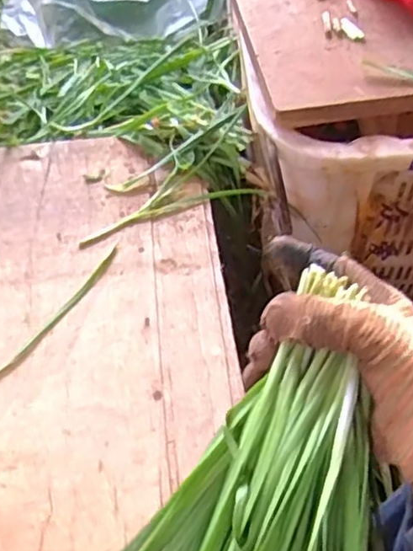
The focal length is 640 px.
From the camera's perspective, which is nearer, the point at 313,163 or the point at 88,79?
the point at 313,163

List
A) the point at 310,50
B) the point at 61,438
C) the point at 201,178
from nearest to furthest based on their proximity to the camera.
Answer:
the point at 61,438 → the point at 310,50 → the point at 201,178

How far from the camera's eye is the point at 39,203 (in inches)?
25.00

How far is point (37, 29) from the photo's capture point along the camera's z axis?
3.640 feet

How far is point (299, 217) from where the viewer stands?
63.6 centimetres

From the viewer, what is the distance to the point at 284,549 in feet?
0.980

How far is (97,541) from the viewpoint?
461mm

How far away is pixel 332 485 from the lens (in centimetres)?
30.5

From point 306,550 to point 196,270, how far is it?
324 millimetres

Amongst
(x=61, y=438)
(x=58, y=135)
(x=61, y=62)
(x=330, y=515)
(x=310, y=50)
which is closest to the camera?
(x=330, y=515)

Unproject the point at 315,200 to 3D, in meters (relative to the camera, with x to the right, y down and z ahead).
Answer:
(0.106, -0.073, 0.615)

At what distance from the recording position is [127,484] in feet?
1.586

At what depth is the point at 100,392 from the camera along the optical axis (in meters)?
0.522

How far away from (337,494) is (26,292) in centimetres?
36.2

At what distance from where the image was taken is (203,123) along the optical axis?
2.146 feet

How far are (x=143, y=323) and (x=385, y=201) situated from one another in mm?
265

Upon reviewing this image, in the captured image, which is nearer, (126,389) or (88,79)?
(126,389)

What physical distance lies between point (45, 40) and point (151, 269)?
0.671 meters

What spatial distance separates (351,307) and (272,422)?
2.77 inches

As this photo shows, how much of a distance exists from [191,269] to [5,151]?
24.0cm

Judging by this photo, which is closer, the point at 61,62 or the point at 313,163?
the point at 313,163

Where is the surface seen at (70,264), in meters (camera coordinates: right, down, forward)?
(-0.122, -0.011, 0.593)

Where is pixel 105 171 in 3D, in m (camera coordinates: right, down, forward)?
(-0.101, -0.105, 0.655)
